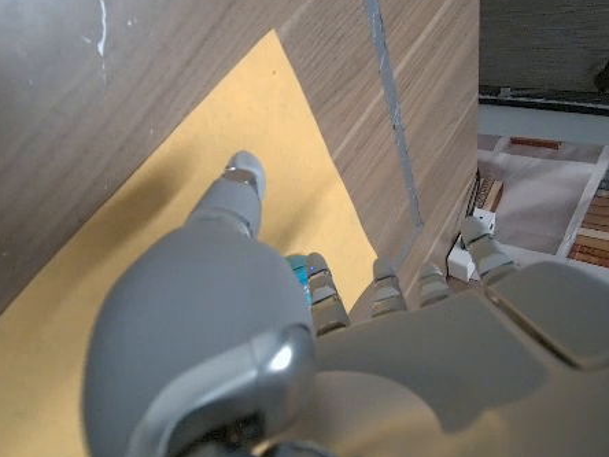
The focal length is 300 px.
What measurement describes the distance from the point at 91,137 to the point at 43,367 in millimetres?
118

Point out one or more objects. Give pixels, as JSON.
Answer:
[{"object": "blue phone", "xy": [295, 268]}, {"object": "felt sheet", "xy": [159, 228]}]

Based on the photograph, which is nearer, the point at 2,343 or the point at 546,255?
the point at 2,343

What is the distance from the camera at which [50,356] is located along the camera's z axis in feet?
0.571

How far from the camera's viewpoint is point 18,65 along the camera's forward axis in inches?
5.37

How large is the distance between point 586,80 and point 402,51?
5.582ft

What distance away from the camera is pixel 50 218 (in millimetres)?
157

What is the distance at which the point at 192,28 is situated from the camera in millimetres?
176

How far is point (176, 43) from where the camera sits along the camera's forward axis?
17.2 centimetres

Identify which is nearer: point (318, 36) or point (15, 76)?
point (15, 76)

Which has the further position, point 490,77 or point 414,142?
point 490,77

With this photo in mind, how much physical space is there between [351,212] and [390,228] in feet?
0.340

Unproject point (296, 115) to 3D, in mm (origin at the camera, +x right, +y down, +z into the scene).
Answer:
(-5, -81, 244)

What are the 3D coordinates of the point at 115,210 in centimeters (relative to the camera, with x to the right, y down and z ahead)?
(-10.3, -0.9, 17.6)

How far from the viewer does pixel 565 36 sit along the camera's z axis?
128.7cm

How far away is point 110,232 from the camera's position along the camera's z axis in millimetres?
177

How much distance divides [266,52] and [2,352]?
0.698 ft

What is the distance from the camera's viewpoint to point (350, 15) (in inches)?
9.89
